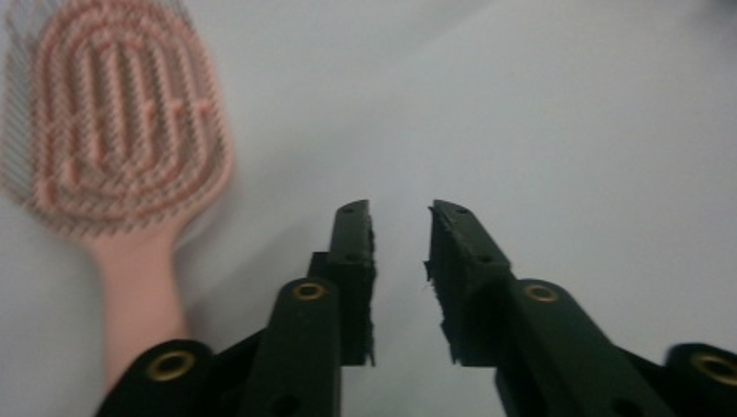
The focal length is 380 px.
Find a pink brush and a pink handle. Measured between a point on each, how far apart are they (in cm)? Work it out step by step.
Pink brush: at (115, 160), depth ≈ 14.2 cm
Pink handle: at (145, 313), depth ≈ 11.2 cm
Gap across the image ≈ 5.7 cm
Depth gap = 14.2 − 11.2 = 3.0 cm
Straight-line distance = √(gap across the image² + depth gap²) = √(5.7² + 3.0²) = 6.4 cm
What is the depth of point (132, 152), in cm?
14.5
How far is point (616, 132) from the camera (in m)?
0.209
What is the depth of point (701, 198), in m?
0.199
